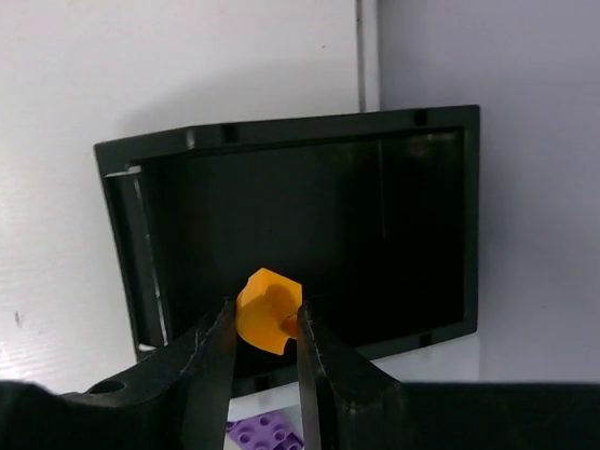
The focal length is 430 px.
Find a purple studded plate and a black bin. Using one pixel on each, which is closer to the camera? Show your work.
Purple studded plate: at (270, 440), depth ~ 26.7 cm
Black bin: at (283, 127), depth ~ 17.5 cm
Depths: 17.5 < 26.7
Answer: black bin
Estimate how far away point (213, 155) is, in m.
0.243
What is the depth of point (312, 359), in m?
0.092
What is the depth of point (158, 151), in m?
0.177
